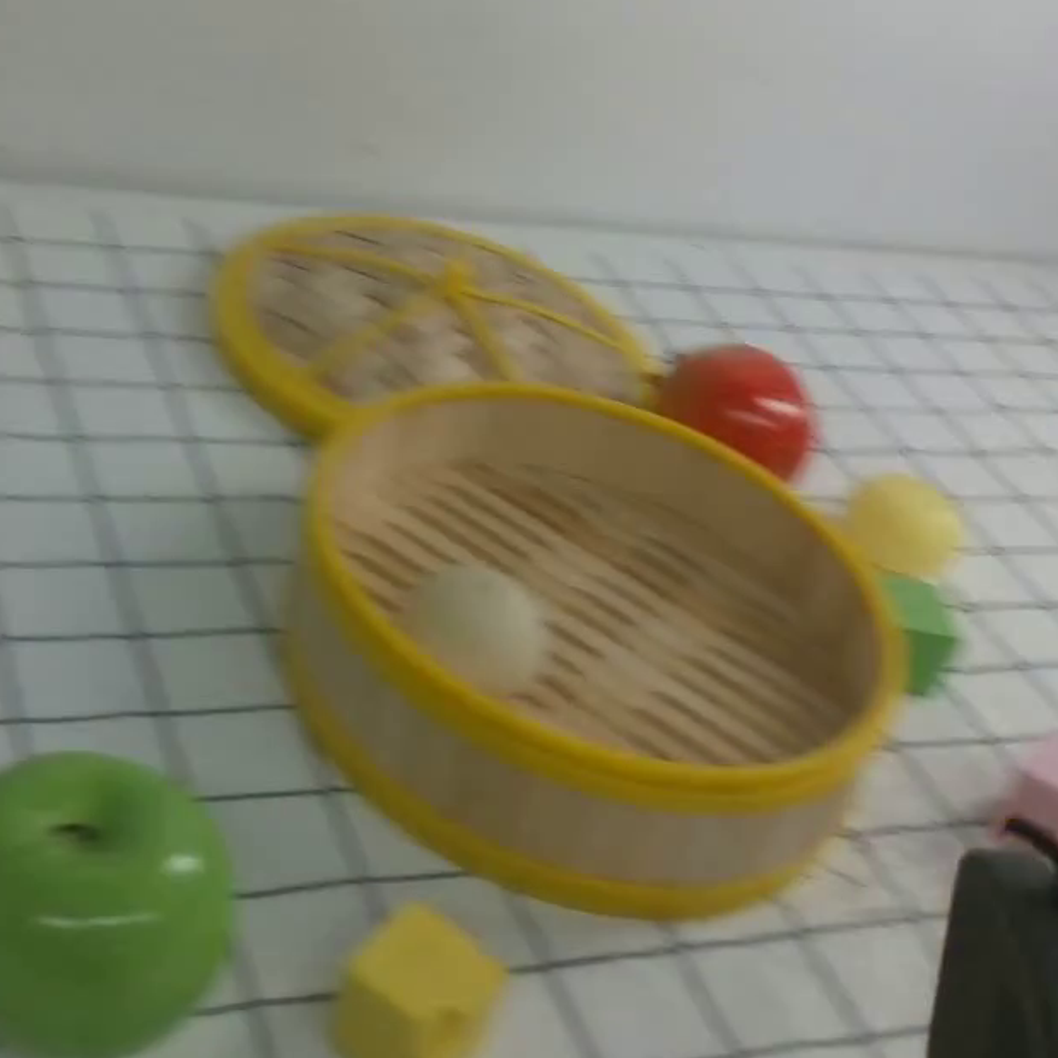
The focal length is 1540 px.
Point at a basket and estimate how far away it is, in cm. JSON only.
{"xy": [629, 787], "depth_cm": 46.8}
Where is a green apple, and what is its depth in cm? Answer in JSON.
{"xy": [82, 869], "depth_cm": 38.1}
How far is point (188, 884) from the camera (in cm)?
39.4
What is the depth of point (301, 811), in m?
0.51
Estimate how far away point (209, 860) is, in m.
0.40
